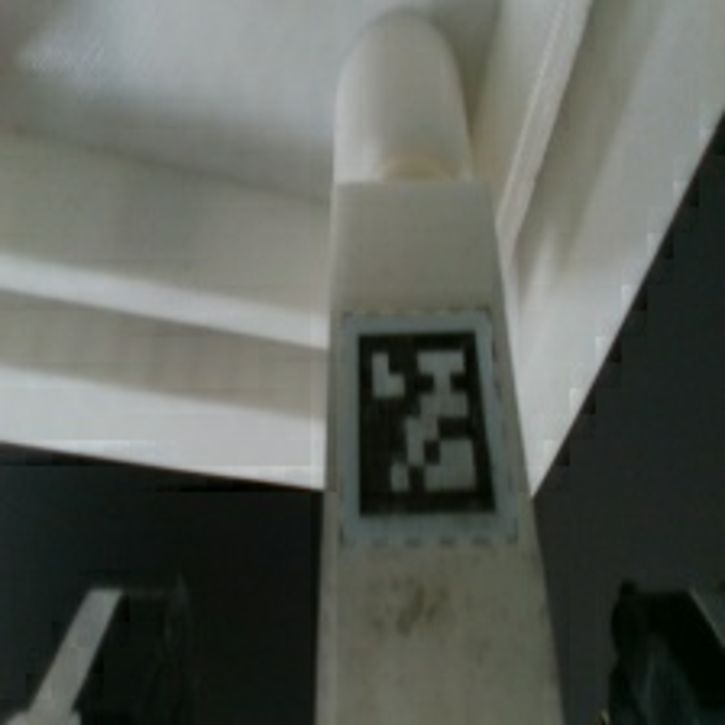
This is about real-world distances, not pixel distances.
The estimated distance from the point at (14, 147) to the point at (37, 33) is 0.020m.
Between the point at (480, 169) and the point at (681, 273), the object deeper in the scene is the point at (681, 273).
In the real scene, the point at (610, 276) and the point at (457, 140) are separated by 0.043m, point to point.
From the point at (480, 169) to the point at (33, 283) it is 0.109m.
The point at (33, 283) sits 0.123m from the camera.
